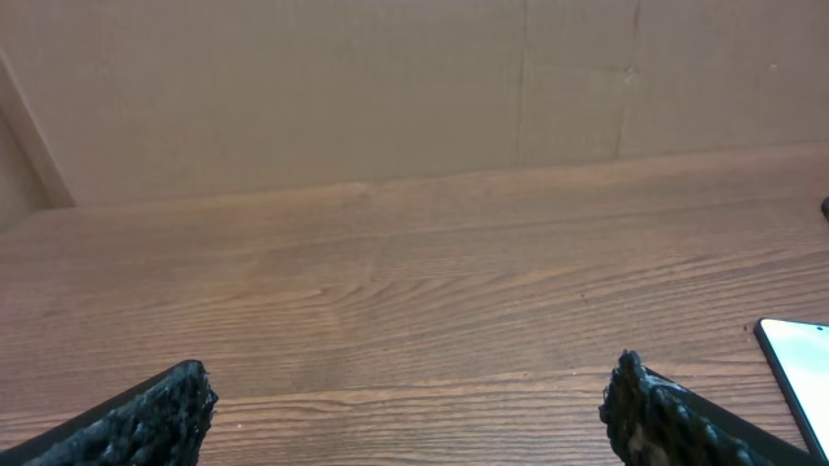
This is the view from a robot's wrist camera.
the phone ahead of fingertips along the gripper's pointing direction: 0.157m
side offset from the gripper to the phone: right: 0.263m
